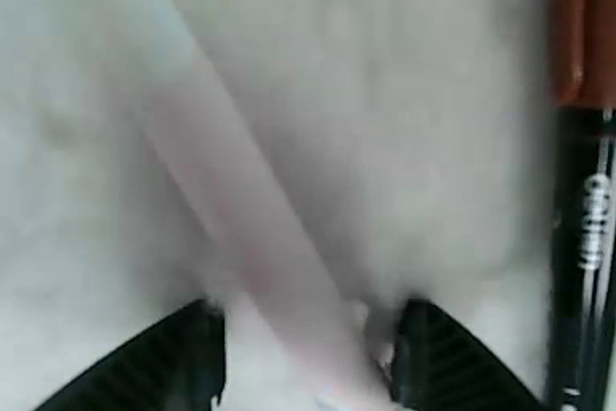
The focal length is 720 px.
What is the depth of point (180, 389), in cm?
11.5
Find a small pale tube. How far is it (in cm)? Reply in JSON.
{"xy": [182, 106], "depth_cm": 12.1}
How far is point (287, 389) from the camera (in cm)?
15.1
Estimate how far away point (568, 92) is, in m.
0.12
